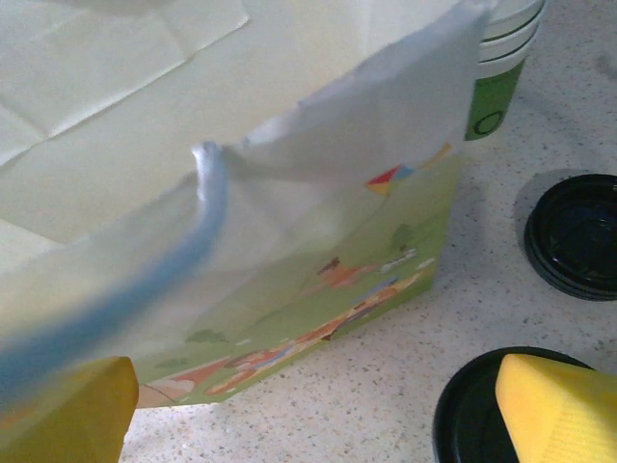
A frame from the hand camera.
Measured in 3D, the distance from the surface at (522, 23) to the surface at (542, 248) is 15.5 centimeters.
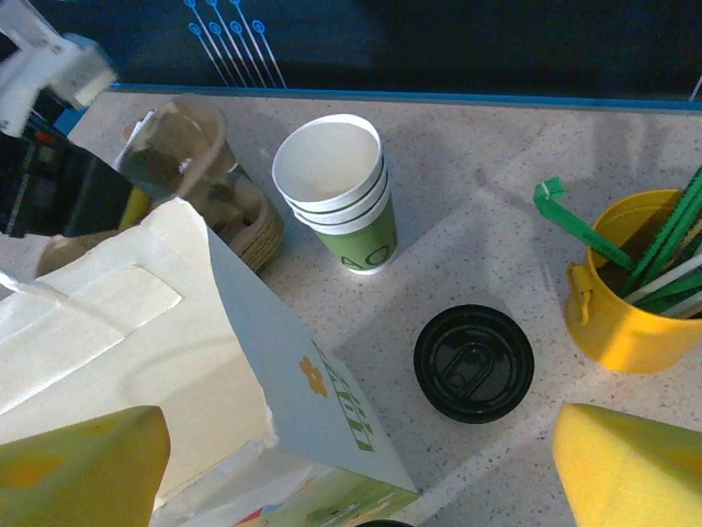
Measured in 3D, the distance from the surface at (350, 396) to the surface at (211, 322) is 10.6 centimeters.
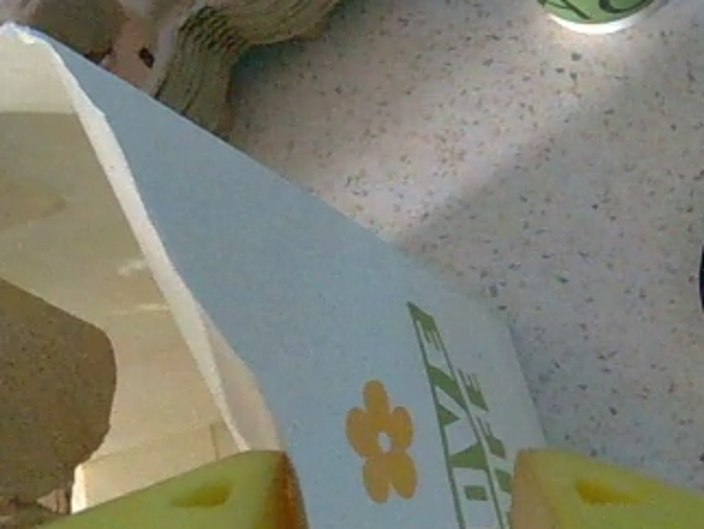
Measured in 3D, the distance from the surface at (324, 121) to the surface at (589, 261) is 13.8 centimeters.
